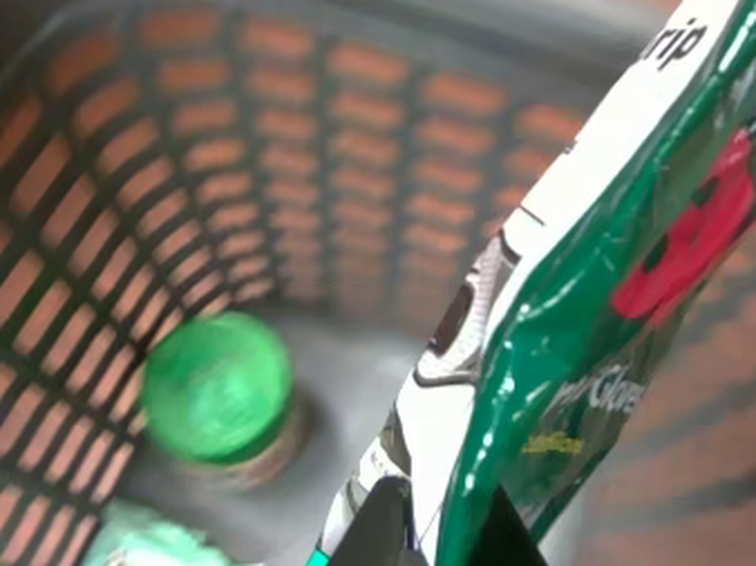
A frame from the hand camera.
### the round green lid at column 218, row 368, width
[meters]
0.065 m.

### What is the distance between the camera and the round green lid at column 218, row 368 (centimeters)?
32.4 cm.

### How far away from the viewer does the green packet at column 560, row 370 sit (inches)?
3.6 in.

